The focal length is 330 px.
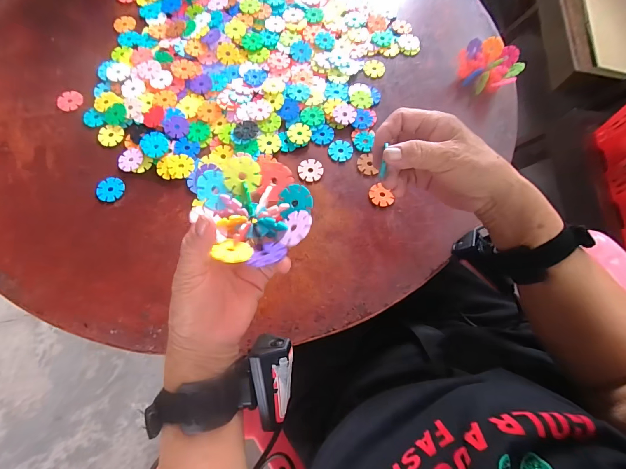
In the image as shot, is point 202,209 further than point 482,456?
Yes

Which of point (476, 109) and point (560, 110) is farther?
point (560, 110)

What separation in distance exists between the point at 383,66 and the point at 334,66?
7.4 cm

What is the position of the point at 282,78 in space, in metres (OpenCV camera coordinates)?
(-0.043, -0.220, 0.462)

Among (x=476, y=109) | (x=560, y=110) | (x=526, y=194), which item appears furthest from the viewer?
(x=560, y=110)

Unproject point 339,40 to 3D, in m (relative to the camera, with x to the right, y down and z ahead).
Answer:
(0.040, -0.289, 0.486)

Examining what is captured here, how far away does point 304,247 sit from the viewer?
382mm

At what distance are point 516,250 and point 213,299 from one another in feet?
0.866

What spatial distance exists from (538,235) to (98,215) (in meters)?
0.459

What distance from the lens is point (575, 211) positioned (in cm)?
69.1

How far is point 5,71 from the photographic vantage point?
1.498 feet

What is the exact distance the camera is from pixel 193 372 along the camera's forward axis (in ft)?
0.810

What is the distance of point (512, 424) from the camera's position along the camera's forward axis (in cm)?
18.2

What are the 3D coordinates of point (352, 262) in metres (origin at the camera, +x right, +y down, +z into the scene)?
(0.047, 0.032, 0.383)

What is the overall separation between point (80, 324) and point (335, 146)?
1.171 feet

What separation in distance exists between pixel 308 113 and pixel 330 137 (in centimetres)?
4.5

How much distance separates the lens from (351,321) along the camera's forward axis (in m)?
0.356

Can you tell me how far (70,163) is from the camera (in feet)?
1.361

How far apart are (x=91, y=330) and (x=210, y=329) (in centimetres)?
18.4

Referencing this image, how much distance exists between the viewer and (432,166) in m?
0.278

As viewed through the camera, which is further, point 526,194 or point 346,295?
point 346,295

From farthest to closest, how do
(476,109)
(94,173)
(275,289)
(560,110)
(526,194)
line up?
(560,110)
(476,109)
(94,173)
(275,289)
(526,194)

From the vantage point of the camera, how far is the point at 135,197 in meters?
0.402
